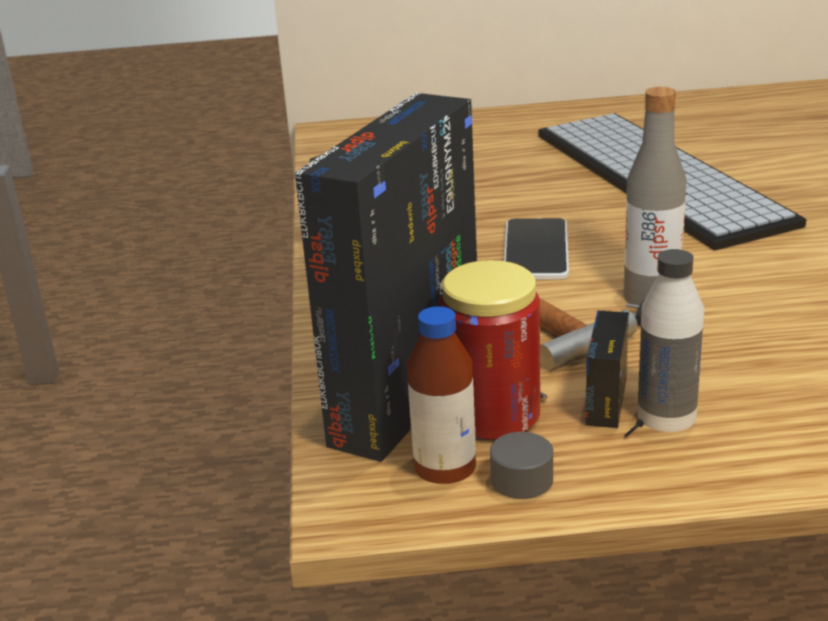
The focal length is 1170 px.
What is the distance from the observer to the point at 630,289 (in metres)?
1.253

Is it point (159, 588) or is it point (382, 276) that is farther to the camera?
point (159, 588)

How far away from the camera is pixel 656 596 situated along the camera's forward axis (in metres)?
2.116

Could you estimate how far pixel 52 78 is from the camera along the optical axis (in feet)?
16.860

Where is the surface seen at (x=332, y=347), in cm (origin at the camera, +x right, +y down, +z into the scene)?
(-6.9, 3.1, 100.0)

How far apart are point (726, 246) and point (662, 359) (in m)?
0.392

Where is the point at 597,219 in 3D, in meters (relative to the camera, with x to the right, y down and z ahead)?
(0.227, -0.113, 1.455)

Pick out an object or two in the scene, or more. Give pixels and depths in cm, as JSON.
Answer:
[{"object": "box", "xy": [606, 369], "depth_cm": 103.3}, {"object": "phone", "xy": [538, 247], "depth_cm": 137.8}]

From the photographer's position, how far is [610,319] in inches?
42.80

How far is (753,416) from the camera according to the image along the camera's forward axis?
1.066 metres

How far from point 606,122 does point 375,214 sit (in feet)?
2.773

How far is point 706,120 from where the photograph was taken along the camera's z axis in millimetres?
1737

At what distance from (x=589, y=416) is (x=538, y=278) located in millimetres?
291

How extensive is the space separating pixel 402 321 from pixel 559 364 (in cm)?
20.3

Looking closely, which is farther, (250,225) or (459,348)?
(250,225)

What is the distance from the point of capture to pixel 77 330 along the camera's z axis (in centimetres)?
311.7

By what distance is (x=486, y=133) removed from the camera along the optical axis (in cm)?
174.4
